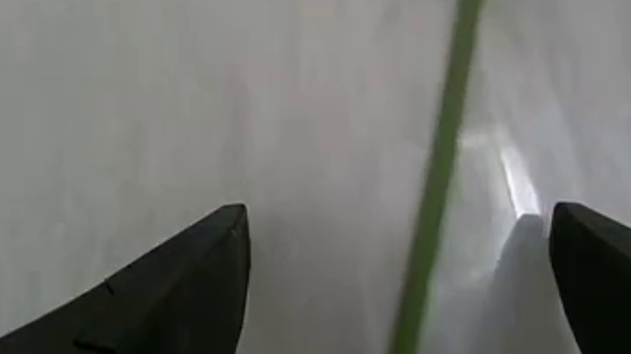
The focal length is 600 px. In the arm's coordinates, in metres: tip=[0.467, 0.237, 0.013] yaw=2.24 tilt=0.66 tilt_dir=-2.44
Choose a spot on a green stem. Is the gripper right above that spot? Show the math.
Green stem: at (449, 165)
Going straight down, the gripper lands at: (399, 238)
Error right in the image ≈ 0.010 m
Error up in the image ≈ 0.015 m
Image right, in the arm's axes = (cos(yaw), sin(yaw)) = (cos(2.24), sin(2.24)) = (-0.620, 0.784)
Image up, in the arm's axes = (-sin(yaw), cos(yaw)) = (-0.784, -0.620)
Move = error right × image right + error up × image up = 0.010 × (-0.620, 0.784) + 0.015 × (-0.784, -0.620) = (-0.018, -0.001) m
Target = tip + move = (0.467, 0.237) + (-0.018, -0.001) = (0.449, 0.236) m
Length of the move = √((-0.018)² + (-0.001)²) = 0.018 m
Lined up (within 0.02 m)? 0.018 < 0.02, so yes
